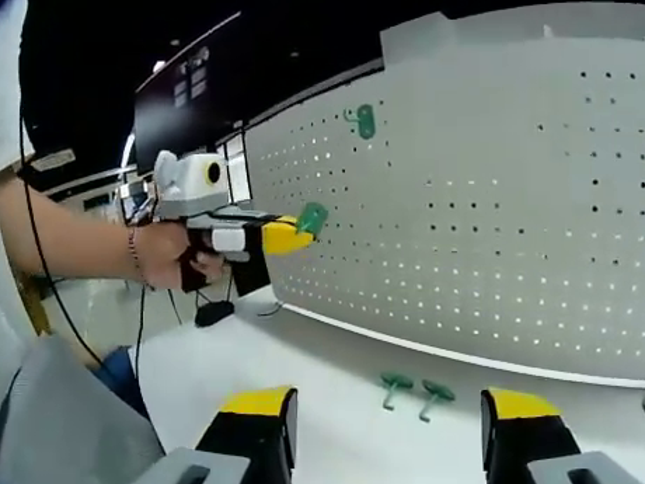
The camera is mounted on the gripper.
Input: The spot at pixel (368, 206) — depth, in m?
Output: 0.388
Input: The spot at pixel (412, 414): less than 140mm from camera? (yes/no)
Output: no
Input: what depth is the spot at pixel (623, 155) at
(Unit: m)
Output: 0.149
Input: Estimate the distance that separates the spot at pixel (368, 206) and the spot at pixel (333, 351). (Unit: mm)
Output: 223
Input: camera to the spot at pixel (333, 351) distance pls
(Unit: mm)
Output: 433
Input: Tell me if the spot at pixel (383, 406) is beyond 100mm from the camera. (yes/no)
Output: yes
